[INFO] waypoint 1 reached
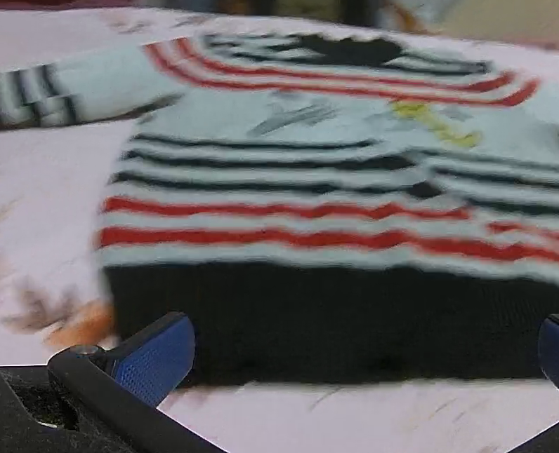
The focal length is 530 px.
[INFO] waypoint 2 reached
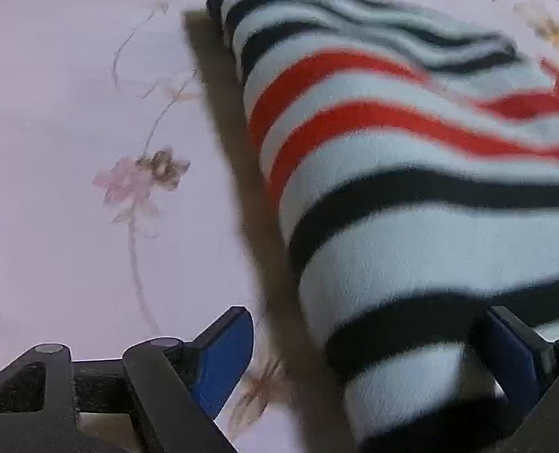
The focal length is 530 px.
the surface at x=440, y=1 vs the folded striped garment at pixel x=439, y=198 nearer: folded striped garment at pixel x=439, y=198
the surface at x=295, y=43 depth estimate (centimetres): 23.1
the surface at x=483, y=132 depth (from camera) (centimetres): 22.1
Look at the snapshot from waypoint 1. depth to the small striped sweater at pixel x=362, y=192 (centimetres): 41.8
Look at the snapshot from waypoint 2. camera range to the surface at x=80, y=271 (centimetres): 19.5
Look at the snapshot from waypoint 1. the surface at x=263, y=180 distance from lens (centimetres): 42.8
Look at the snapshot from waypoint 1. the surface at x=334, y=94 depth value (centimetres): 57.5
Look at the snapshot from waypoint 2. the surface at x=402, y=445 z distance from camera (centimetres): 13.0
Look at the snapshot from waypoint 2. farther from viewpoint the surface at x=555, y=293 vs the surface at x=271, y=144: surface at x=271, y=144
